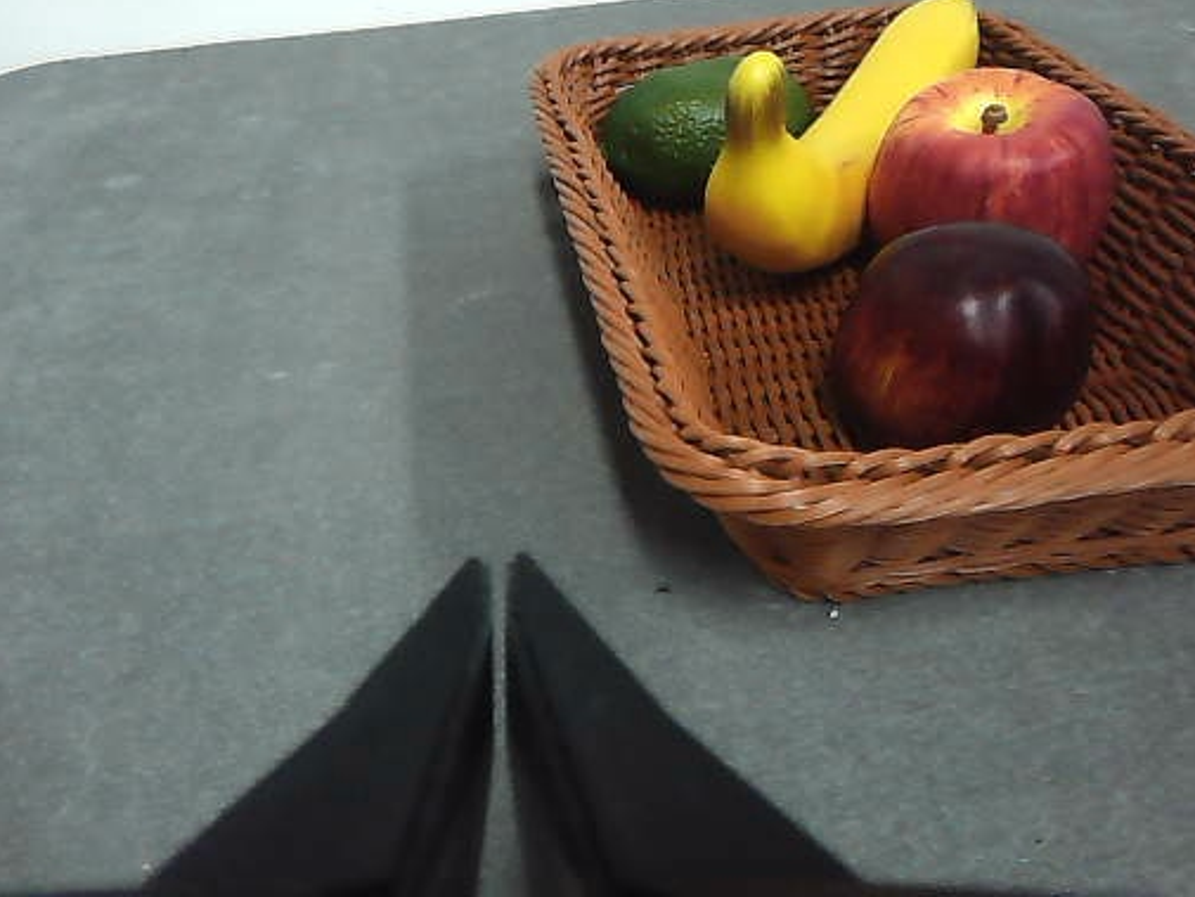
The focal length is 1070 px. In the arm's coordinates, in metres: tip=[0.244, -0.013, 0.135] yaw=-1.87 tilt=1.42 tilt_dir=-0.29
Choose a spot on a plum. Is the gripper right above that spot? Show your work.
Plum: at (961, 332)
Going straight down, the gripper lands: below the image
Offset right in the image ≈ 0.105 m
Offset up in the image ≈ 0.132 m
Image right, in the arm's axes = (cos(yaw), sin(yaw)) = (cos(-1.87), sin(-1.87)) = (-0.295, -0.956)
Image up, in the arm's axes = (-sin(yaw), cos(yaw)) = (0.956, -0.295)
Move = offset right × image right + offset up × image up = 0.105 × (-0.295, -0.956) + 0.132 × (0.956, -0.295) = (0.095, -0.139) m
New position = tip + move = (0.244, -0.013) + (0.095, -0.139) = (0.339, -0.152) m
Distance to move = √(0.095² + (-0.139)²) = 0.168 m
Lined up (within 0.02 m)? 0.168 ≥ 0.02, so no
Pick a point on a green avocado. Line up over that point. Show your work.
Green avocado: at (685, 121)
Going straight down, the gripper lands: below the image
Offset right in the image ≈ 0.065 m
Offset up in the image ≈ 0.299 m
Image right, in the arm's axes = (cos(yaw), sin(yaw)) = (cos(-1.87), sin(-1.87)) = (-0.295, -0.956)
Image up, in the arm's axes = (-sin(yaw), cos(yaw)) = (0.956, -0.295)
Move = offset right × image right + offset up × image up = 0.065 × (-0.295, -0.956) + 0.299 × (0.956, -0.295) = (0.267, -0.150) m
New position = tip + move = (0.244, -0.013) + (0.267, -0.150) = (0.511, -0.163) m
Distance to move = √(0.267² + (-0.150)²) = 0.306 m
Already lined up (within 0.02 m)? 0.306 ≥ 0.02, so no
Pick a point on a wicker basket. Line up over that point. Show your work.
Wicker basket: at (957, 484)
Going straight down, the gripper lands: below the image
Offset right in the image ≈ 0.085 m
Offset up in the image ≈ 0.078 m
Image right, in the arm's axes = (cos(yaw), sin(yaw)) = (cos(-1.87), sin(-1.87)) = (-0.295, -0.956)
Image up, in the arm's axes = (-sin(yaw), cos(yaw)) = (0.956, -0.295)
Move = offset right × image right + offset up × image up = 0.085 × (-0.295, -0.956) + 0.078 × (0.956, -0.295) = (0.049, -0.104) m
New position = tip + move = (0.244, -0.013) + (0.049, -0.104) = (0.293, -0.117) m
Distance to move = √(0.049² + (-0.104)²) = 0.115 m
Already lined up (within 0.02 m)? 0.115 ≥ 0.02, so no
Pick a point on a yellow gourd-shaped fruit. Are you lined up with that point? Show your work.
Yellow gourd-shaped fruit: at (779, 188)
Going straight down, the gripper lands: below the image
Offset right in the image ≈ 0.079 m
Offset up in the image ≈ 0.211 m
Image right, in the arm's axes = (cos(yaw), sin(yaw)) = (cos(-1.87), sin(-1.87)) = (-0.295, -0.956)
Image up, in the arm's axes = (-sin(yaw), cos(yaw)) = (0.956, -0.295)
Move = offset right × image right + offset up × image up = 0.079 × (-0.295, -0.956) + 0.211 × (0.956, -0.295) = (0.178, -0.138) m
New position = tip + move = (0.244, -0.013) + (0.178, -0.138) = (0.422, -0.151) m
Distance to move = √(0.178² + (-0.138)²) = 0.225 m
Lined up (within 0.02 m)? 0.225 ≥ 0.02, so no
